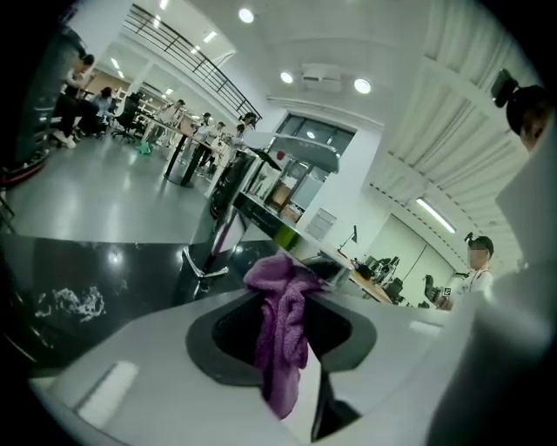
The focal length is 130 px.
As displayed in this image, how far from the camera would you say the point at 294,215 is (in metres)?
4.57

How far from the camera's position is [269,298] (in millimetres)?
98

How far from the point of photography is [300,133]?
5.01 m

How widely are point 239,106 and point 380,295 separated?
7.00 meters

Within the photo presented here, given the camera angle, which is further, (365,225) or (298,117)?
(298,117)

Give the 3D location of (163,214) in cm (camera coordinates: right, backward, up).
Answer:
(-110.4, -104.1, 8.2)

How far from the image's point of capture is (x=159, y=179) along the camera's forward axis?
152.4cm

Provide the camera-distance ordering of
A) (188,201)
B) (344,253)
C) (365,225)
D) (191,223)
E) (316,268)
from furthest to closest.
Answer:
(365,225) > (344,253) > (188,201) > (191,223) > (316,268)

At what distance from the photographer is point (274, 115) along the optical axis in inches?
201.91

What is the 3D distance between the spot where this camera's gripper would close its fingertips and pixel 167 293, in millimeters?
118

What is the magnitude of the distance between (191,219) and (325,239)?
149.55 inches

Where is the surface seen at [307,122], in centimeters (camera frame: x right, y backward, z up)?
(133.2, -490.4, 444.2)

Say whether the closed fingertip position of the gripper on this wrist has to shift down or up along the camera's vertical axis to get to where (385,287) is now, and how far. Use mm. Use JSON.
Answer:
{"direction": "down", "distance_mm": 778}

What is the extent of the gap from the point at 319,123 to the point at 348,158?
7.543 ft

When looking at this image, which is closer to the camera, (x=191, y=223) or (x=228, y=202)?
(x=228, y=202)

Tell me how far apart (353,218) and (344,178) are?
135.8 cm

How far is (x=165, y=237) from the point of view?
86.6 centimetres

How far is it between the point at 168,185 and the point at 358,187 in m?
4.76

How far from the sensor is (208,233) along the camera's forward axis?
0.14 meters

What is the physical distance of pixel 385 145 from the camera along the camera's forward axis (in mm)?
1602

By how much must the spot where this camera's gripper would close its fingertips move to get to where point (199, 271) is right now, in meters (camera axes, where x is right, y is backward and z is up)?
(-0.098, -0.026, -0.003)

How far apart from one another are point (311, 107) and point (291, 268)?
258.37 inches

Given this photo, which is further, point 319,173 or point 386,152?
point 319,173

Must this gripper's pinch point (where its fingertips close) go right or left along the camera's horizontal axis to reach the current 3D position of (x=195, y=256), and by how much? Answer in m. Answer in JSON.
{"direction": "left", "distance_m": 0.106}

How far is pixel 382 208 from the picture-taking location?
3.46 meters

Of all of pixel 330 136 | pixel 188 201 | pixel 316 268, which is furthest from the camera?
pixel 330 136

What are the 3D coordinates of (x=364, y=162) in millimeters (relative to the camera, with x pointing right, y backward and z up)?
(2881, -3691, 2018)
